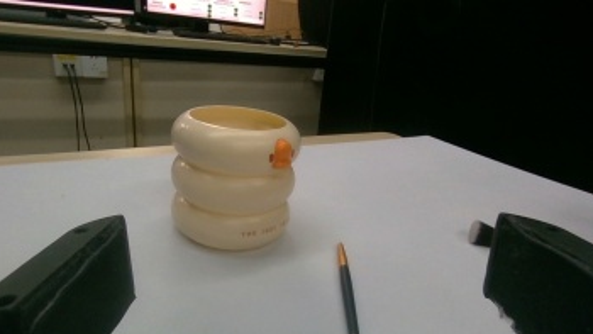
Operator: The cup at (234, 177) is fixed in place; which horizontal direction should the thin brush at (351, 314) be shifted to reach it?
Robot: Left
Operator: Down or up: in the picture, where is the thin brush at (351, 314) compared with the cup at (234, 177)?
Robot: Down
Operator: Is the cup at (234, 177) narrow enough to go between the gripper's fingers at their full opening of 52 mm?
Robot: No
